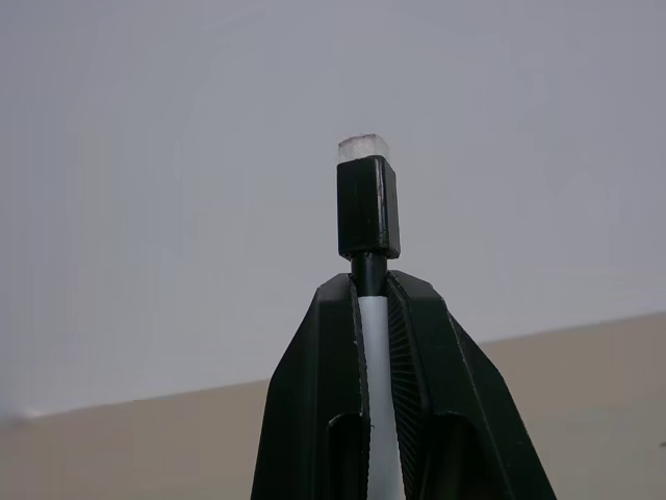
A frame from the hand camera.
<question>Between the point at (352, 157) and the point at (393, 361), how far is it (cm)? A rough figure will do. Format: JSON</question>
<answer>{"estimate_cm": 5}</answer>
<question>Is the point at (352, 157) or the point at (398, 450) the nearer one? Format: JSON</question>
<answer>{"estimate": "point at (398, 450)"}</answer>
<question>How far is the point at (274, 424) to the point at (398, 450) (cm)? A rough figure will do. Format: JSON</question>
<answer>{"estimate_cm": 3}</answer>
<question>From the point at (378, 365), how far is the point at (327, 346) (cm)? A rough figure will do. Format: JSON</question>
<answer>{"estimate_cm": 2}</answer>
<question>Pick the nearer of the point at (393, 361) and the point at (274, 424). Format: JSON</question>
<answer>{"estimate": "point at (274, 424)"}</answer>
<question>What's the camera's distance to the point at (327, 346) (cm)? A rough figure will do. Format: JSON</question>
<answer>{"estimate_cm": 7}</answer>
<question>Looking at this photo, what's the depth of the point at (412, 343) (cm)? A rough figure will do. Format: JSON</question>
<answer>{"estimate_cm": 7}</answer>
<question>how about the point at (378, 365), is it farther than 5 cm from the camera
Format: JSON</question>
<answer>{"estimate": true}</answer>
